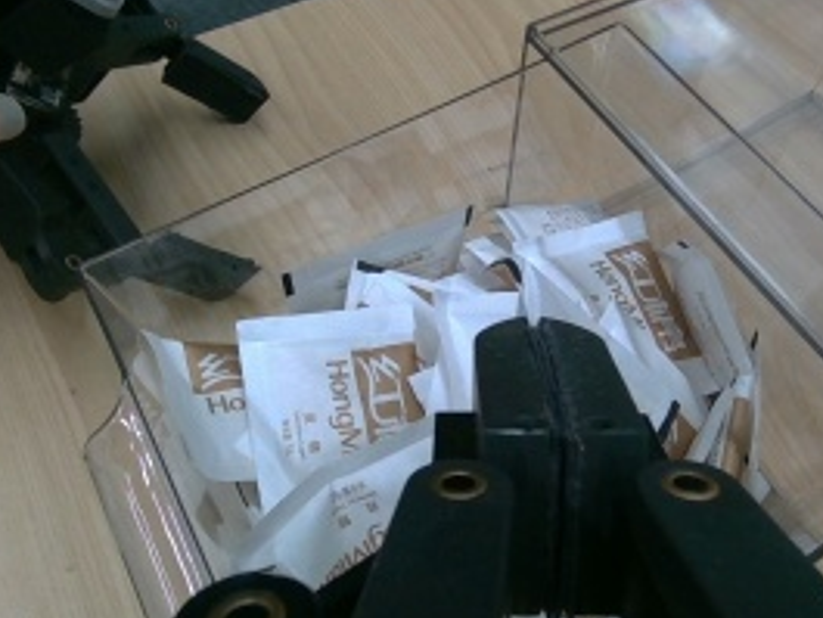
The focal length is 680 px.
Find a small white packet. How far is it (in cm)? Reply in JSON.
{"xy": [330, 361], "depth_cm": 18.7}
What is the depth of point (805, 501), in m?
0.24
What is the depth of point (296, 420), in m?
0.18
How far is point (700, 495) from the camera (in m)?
0.07
